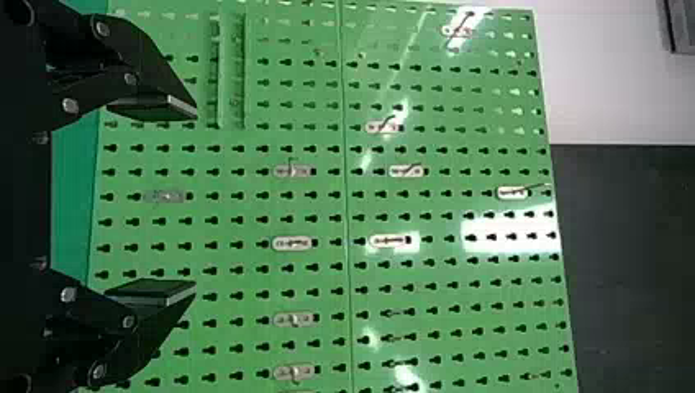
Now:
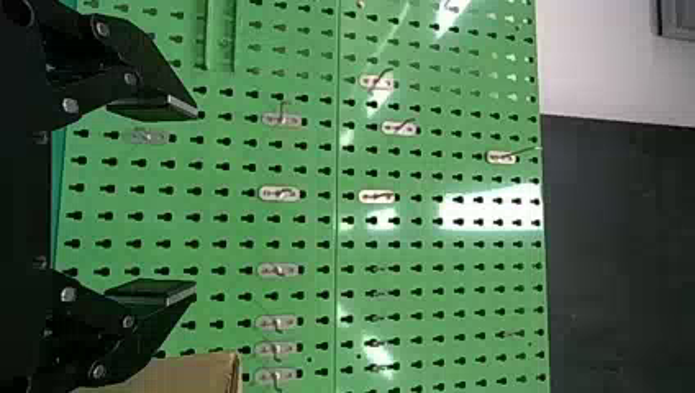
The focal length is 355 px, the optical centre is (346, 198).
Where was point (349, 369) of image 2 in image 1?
out of view
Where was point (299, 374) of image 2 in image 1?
out of view
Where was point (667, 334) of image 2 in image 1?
out of view
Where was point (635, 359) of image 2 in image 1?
out of view
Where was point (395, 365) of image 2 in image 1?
out of view
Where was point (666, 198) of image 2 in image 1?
out of view
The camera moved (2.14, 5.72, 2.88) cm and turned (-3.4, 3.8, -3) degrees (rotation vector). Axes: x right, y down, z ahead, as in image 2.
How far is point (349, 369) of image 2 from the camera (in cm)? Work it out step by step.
In image 1: out of view, so can't triangulate
Depth by eye ≈ 79.2 cm
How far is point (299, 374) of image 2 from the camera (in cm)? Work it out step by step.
In image 1: out of view, so can't triangulate
Depth by eye ≈ 76.5 cm
